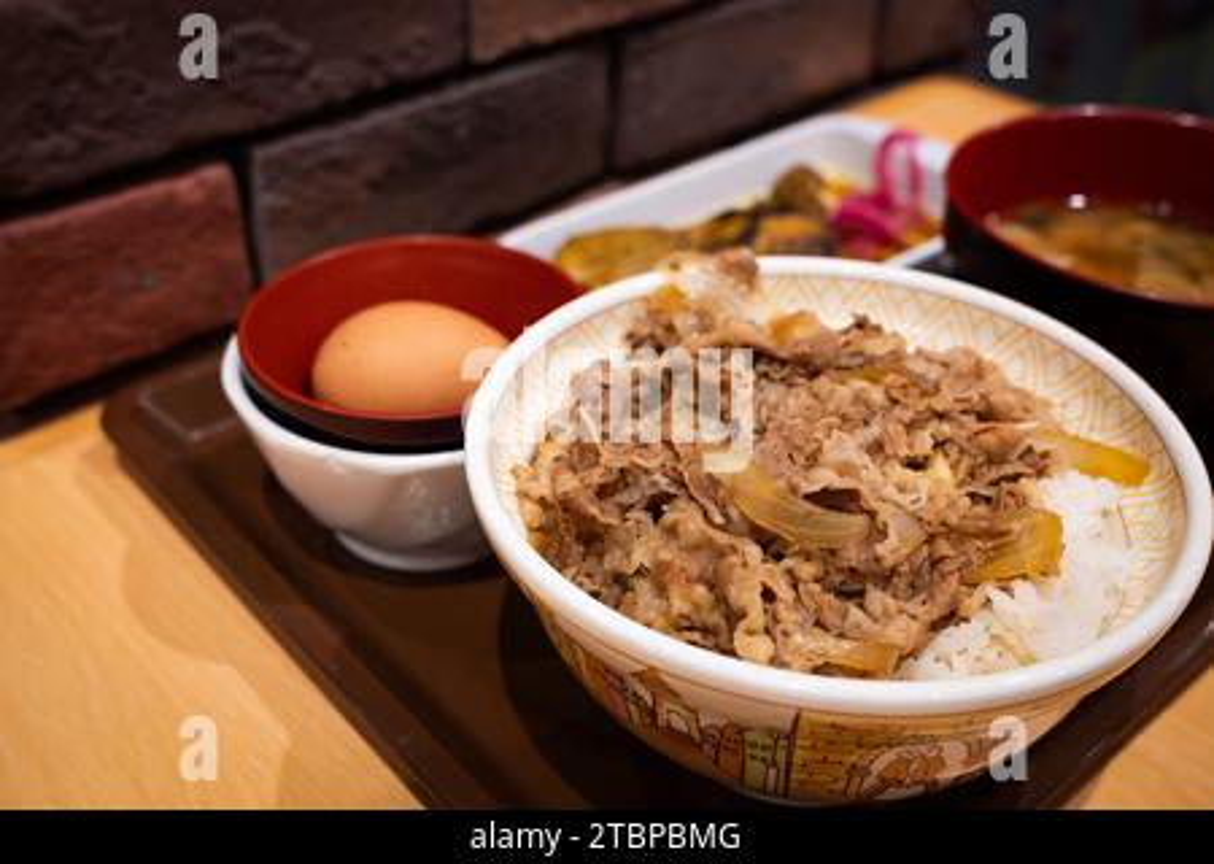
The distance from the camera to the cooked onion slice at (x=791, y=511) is 43.0 cm.
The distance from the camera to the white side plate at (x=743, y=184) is 69.9 cm.
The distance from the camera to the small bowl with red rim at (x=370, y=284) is 54.3 cm.
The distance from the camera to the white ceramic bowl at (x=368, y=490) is 48.0 cm.
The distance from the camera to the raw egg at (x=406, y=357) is 50.6 cm.
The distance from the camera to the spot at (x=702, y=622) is 42.0 cm.
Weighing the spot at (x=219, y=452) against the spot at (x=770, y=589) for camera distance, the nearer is the spot at (x=770, y=589).
